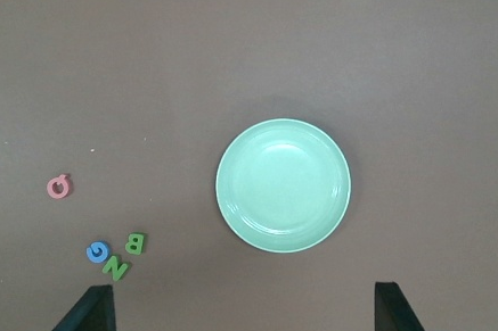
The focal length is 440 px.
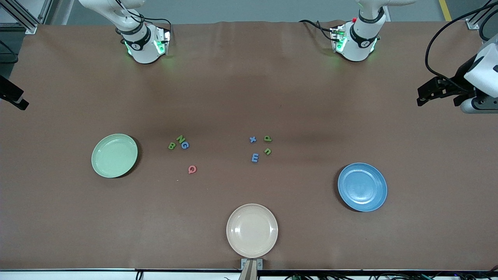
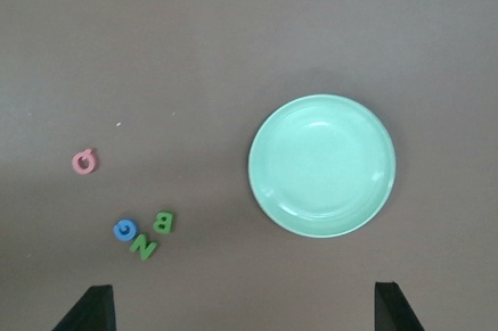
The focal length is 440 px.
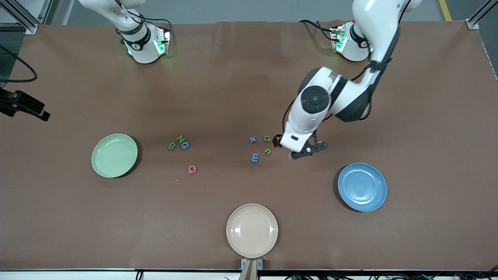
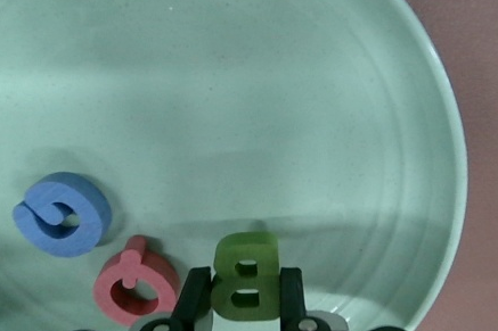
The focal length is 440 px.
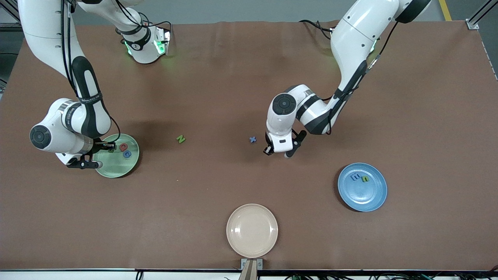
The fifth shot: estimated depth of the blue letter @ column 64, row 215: 158 mm
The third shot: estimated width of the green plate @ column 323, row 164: 200 mm
